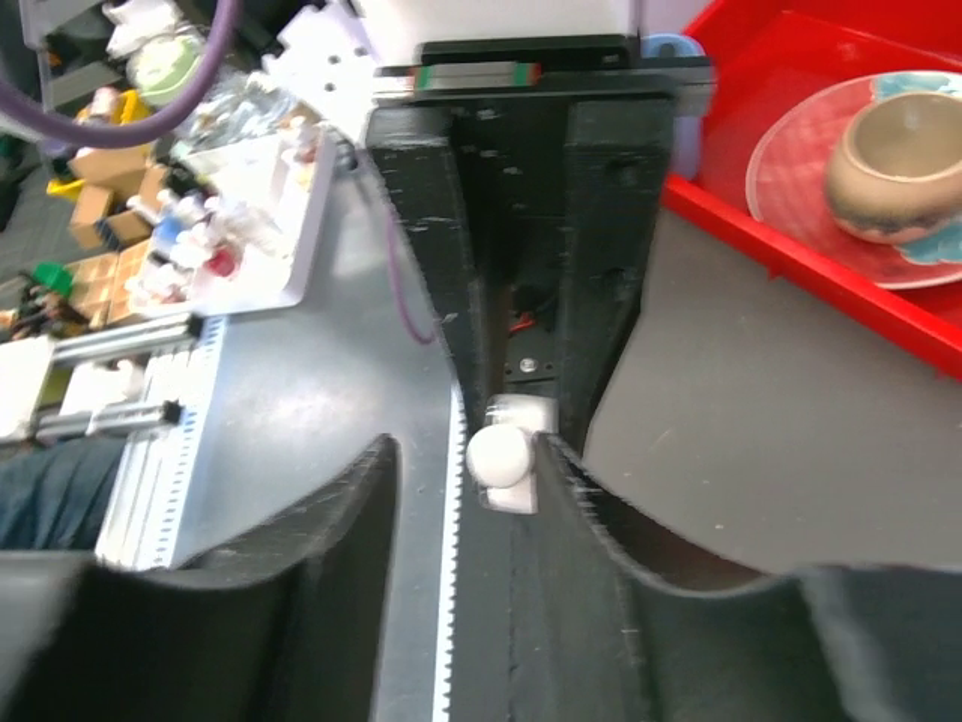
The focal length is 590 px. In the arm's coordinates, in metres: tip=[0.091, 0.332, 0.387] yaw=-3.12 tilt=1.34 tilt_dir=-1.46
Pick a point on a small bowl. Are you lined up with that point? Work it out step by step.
Small bowl: at (907, 181)
Where the gripper would land if lowered straight down: (494, 468)
Error right in the picture: about 0.223 m
Error up in the picture: about 0.244 m
Picture right, in the arm's axes = (cos(yaw), sin(yaw)) = (cos(-3.12), sin(-3.12)) = (-1.000, -0.022)
Picture up, in the arm's axes = (-sin(yaw), cos(yaw)) = (0.022, -1.000)
Move = error right * picture right + error up * picture up = 0.223 * (-1.000, -0.022) + 0.244 * (0.022, -1.000) = (-0.218, -0.249) m
New position = tip + move = (0.091, 0.332) + (-0.218, -0.249) = (-0.127, 0.083) m
Length of the move = sqrt((-0.218)^2 + (-0.249)^2) = 0.331 m
Lined up (within 0.02 m)? 0.331 >= 0.02, so no
